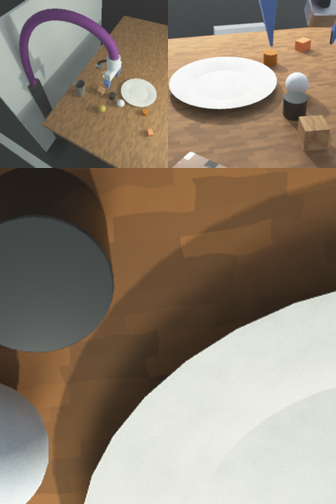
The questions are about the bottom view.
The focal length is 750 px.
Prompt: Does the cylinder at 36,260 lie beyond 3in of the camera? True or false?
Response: True

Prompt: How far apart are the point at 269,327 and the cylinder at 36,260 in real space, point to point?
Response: 7.7cm

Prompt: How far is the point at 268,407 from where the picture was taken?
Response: 25.1cm

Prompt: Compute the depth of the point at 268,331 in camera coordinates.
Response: 22.4cm

